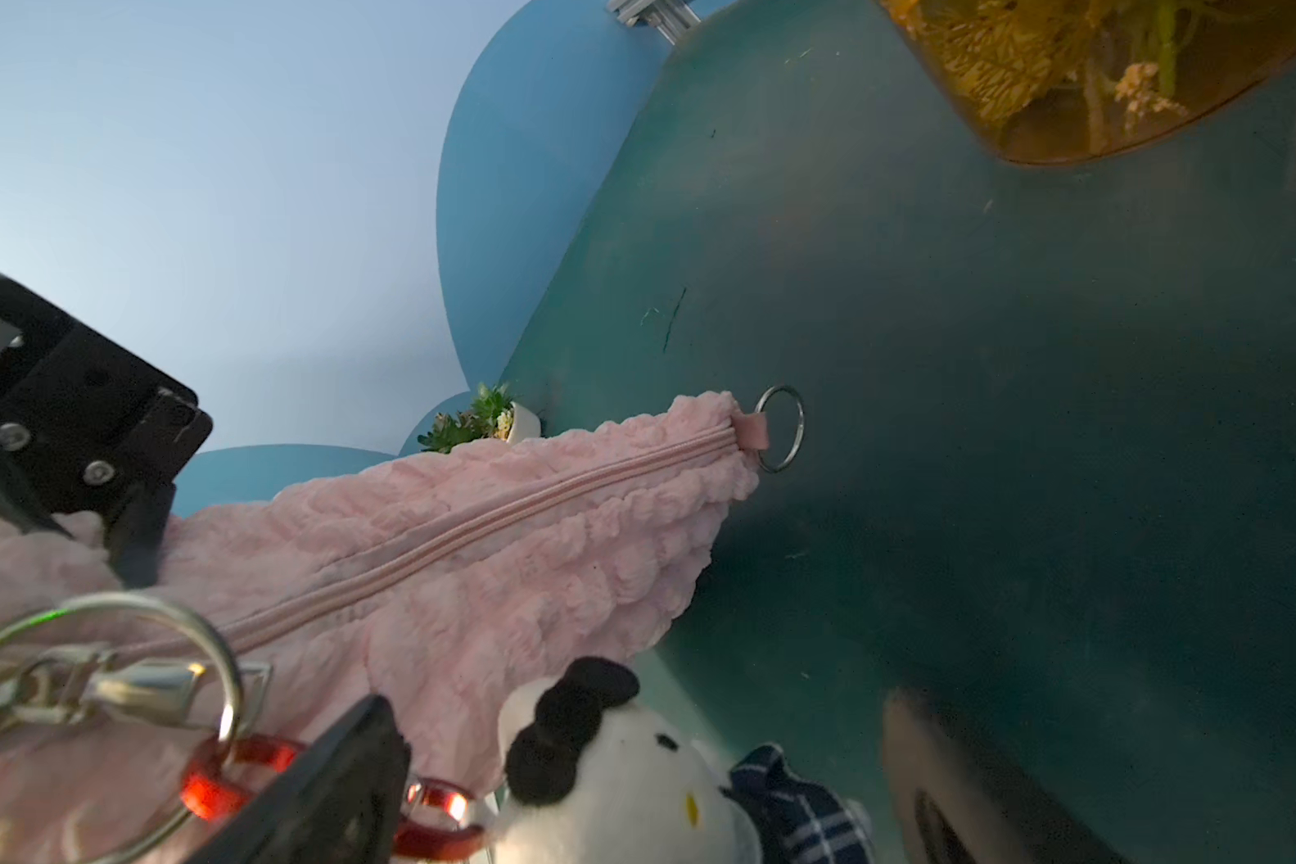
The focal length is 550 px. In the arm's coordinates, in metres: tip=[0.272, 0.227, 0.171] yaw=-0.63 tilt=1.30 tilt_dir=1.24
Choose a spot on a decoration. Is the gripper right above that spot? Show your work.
Decoration: at (607, 831)
Where the gripper would land: (1017, 825)
Error right in the picture ≈ -0.035 m
Error up in the picture ≈ -0.010 m
Picture right, in the arm's axes = (cos(yaw), sin(yaw)) = (cos(-0.63), sin(-0.63)) = (0.808, -0.589)
Picture up, in the arm's axes = (-sin(yaw), cos(yaw)) = (0.589, 0.808)
Move = error right · picture right + error up · picture up = -0.035 · (0.808, -0.589) + (-0.010) · (0.589, 0.808) = (-0.034, 0.013) m
New position = tip + move = (0.272, 0.227) + (-0.034, 0.013) = (0.238, 0.240) m
Distance to move = √((-0.034)² + 0.013²) = 0.036 m
Lined up (within 0.02 m)? 0.036 ≥ 0.02, so no
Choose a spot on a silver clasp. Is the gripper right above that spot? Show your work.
Silver clasp: at (114, 686)
Where the gripper would land: (1017, 825)
Error right in the picture ≈ -0.084 m
Error up in the picture ≈ 0.010 m
Picture right, in the arm's axes = (cos(yaw), sin(yaw)) = (cos(-0.63), sin(-0.63)) = (0.808, -0.589)
Picture up, in the arm's axes = (-sin(yaw), cos(yaw)) = (0.589, 0.808)
Move = error right · picture right + error up · picture up = -0.084 · (0.808, -0.589) + 0.010 · (0.589, 0.808) = (-0.062, 0.058) m
New position = tip + move = (0.272, 0.227) + (-0.062, 0.058) = (0.210, 0.285) m
Distance to move = √((-0.062)² + 0.058²) = 0.085 m
Lined up (within 0.02 m)? 0.085 ≥ 0.02, so no
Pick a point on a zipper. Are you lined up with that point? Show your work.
Zipper: at (478, 531)
Where the gripper would land: (1017, 825)
Error right in the picture ≈ -0.083 m
Error up in the picture ≈ 0.070 m
Picture right, in the arm's axes = (cos(yaw), sin(yaw)) = (cos(-0.63), sin(-0.63)) = (0.808, -0.589)
Picture up, in the arm's axes = (-sin(yaw), cos(yaw)) = (0.589, 0.808)
Move = error right · picture right + error up · picture up = -0.083 · (0.808, -0.589) + 0.070 · (0.589, 0.808) = (-0.026, 0.105) m
New position = tip + move = (0.272, 0.227) + (-0.026, 0.105) = (0.246, 0.332) m
Distance to move = √((-0.026)² + 0.105²) = 0.108 m
Lined up (within 0.02 m)? 0.108 ≥ 0.02, so no
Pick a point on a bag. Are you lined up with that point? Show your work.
Bag: at (522, 567)
Where the gripper would land: (1017, 825)
Error right in the picture ≈ -0.082 m
Error up in the picture ≈ 0.064 m
Picture right, in the arm's axes = (cos(yaw), sin(yaw)) = (cos(-0.63), sin(-0.63)) = (0.808, -0.589)
Picture up, in the arm's axes = (-sin(yaw), cos(yaw)) = (0.589, 0.808)
Move = error right · picture right + error up · picture up = -0.082 · (0.808, -0.589) + 0.064 · (0.589, 0.808) = (-0.029, 0.100) m
New position = tip + move = (0.272, 0.227) + (-0.029, 0.100) = (0.243, 0.327) m
Distance to move = √((-0.029)² + 0.100²) = 0.104 m
Lined up (within 0.02 m)? 0.104 ≥ 0.02, so no
